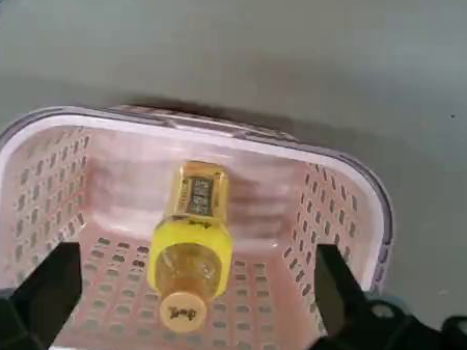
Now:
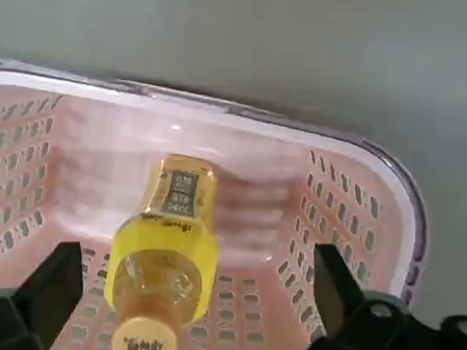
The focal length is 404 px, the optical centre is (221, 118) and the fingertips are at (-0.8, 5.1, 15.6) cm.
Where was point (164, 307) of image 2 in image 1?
[194, 286]
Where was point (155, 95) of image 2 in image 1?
[177, 126]
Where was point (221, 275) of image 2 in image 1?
[236, 261]
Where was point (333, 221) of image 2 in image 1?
[326, 214]
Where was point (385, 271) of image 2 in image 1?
[363, 253]
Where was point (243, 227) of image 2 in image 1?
[252, 220]
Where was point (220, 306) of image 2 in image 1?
[236, 286]
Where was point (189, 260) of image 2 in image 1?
[211, 250]
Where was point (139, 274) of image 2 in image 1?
[173, 262]
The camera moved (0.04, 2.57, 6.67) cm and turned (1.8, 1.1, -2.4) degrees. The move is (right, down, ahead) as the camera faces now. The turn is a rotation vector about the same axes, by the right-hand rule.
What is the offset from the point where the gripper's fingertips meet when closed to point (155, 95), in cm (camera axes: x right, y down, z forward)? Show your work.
Match in image 1: (177, 126)
Lens distortion: small
Corrected for the turn = (177, 126) rotated by (-1.8, -1.1, 2.4) degrees = (169, 137)
Shift in y = 137 - 95 = 42 px
Pixels from centre = 137 - 118 = 19 px
Depth = (focal length * move down - pixels from centre * move ahead) / shift = (404 * 2.57 - 19 * 6.67) / 42 = (1038.28 - 126.73) / 42 = 911.55 / 42 = 21.7 cm
Right of the camera = (x - centre x) * depth / focal length = (155 - 221) * 21.7 / 404 = -3.5 cm
Down from the camera = (y - centre y) * depth / focal length = (95 - 118) * 21.7 / 404 = -1.2 cm
From the fingertips = (right, down, depth) - fingertips = (-3.5, -1.2, 21.7) - (-0.8, 5.1, 15.6) = (-2.7, -6.3, 6.1) cm
Between the fingers? no
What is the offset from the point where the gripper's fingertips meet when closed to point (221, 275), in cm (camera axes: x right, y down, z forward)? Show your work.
Match in image 1: (236, 261)
Lens distortion: small
Corrected for the turn = (236, 261) rotated by (-1.8, -1.1, 2.4) degrees = (222, 276)
Shift in x = 222 - 221 = 1 px, too small to triangulate
Estimated depth: about 38.8 cm
Right of the camera = (x - centre x) * depth / focal length = (221 - 221) * 38.8 / 404 = 0.0 cm
Down from the camera = (y - centre y) * depth / focal length = (275 - 118) * 38.8 / 404 = 15.1 cm
From the fingertips = (right, down, depth) - fingertips = (0.0, 15.1, 38.8) - (-0.8, 5.1, 15.6) = (0.8, 10.0, 23.2) cm
Between the fingers? no
